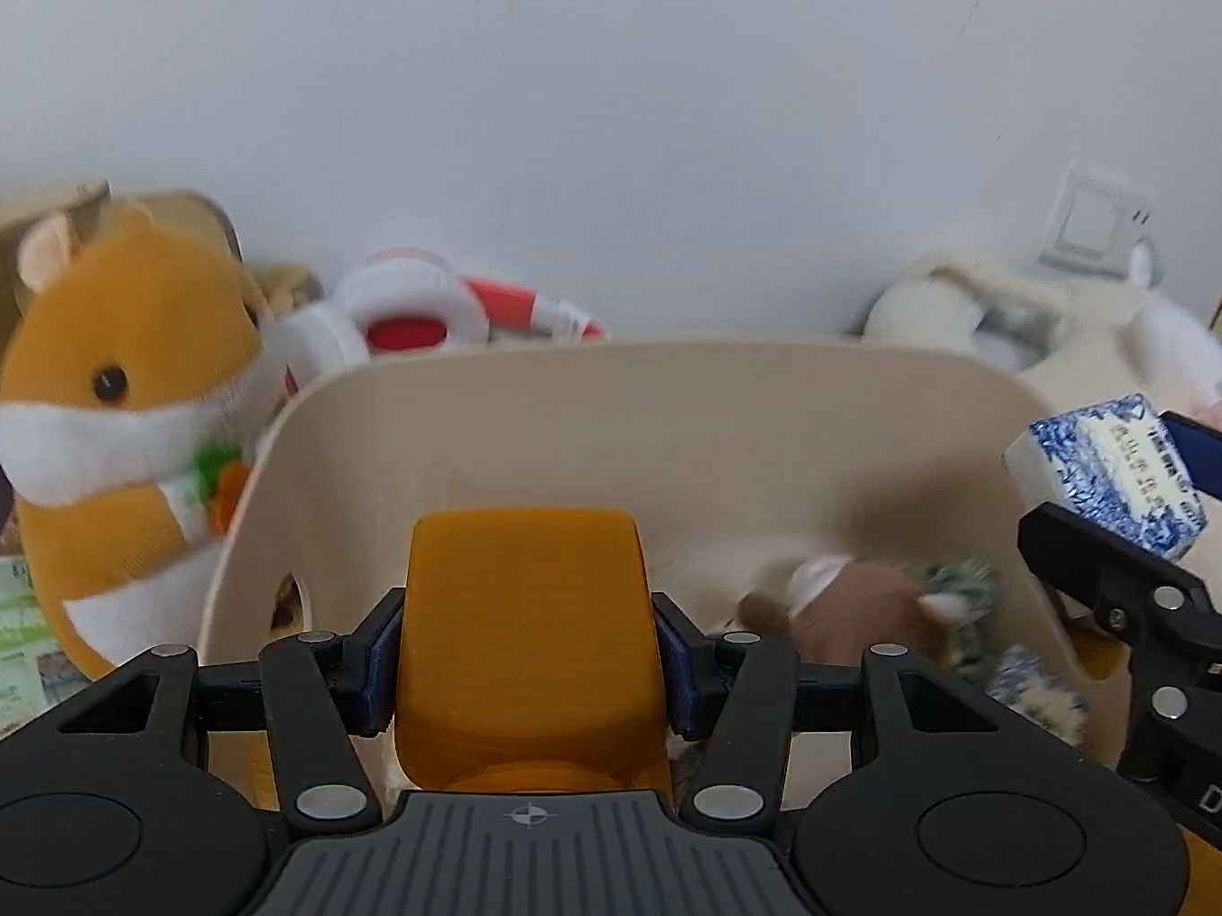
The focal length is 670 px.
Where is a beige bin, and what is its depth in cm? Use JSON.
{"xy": [624, 397], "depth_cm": 24.5}
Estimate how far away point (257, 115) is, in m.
0.32
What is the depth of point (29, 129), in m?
0.29
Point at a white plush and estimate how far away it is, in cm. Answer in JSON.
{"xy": [976, 307], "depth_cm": 34.9}
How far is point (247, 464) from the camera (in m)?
0.21
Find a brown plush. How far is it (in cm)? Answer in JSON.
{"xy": [858, 605], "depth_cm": 20.2}
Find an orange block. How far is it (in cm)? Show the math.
Pixel: (529, 641)
Endpoints: (401, 652), (658, 649)
Size in the image = √((658 - 401)² + (652 - 649)²) = 257 px
Physical size ≈ 4.4 cm
Depth = focal length × physical size / size in the image = 670 × 4.4 / 257 = 11.5 cm
